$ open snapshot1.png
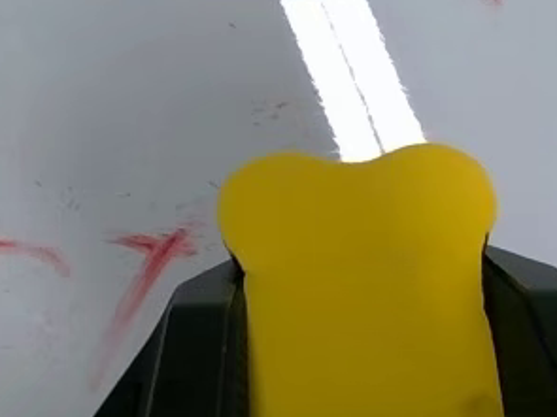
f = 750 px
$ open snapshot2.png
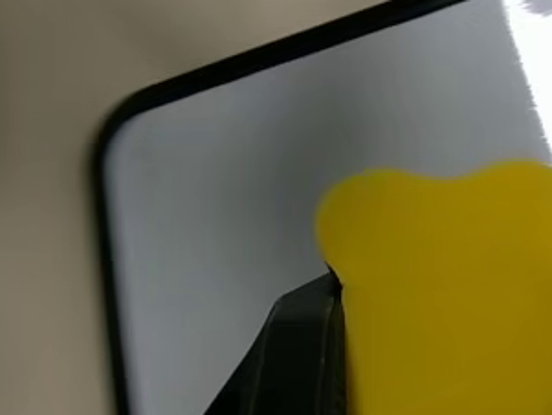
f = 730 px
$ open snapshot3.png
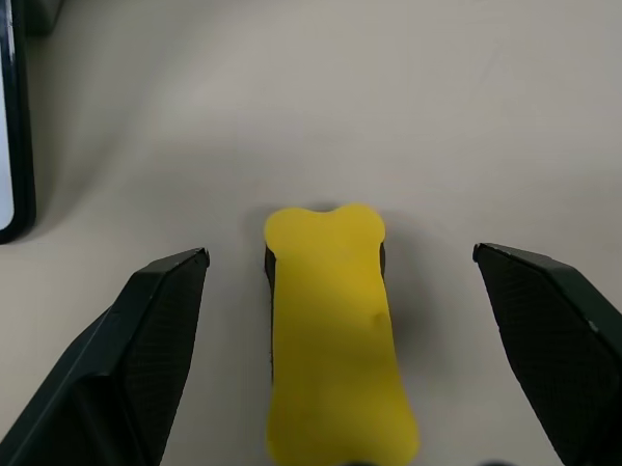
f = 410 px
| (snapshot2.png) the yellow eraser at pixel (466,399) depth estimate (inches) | 3.2 |
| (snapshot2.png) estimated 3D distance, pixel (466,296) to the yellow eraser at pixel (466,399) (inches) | 0.5 |
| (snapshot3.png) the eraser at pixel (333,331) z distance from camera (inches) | 4.0 |
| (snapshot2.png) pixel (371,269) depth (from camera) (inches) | 3.6 |
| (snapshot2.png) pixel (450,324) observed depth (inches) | 3.4 |
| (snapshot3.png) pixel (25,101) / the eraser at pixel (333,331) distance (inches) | 4.1 |
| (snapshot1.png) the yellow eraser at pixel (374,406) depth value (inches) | 3.2 |
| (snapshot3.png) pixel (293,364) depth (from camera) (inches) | 3.9 |
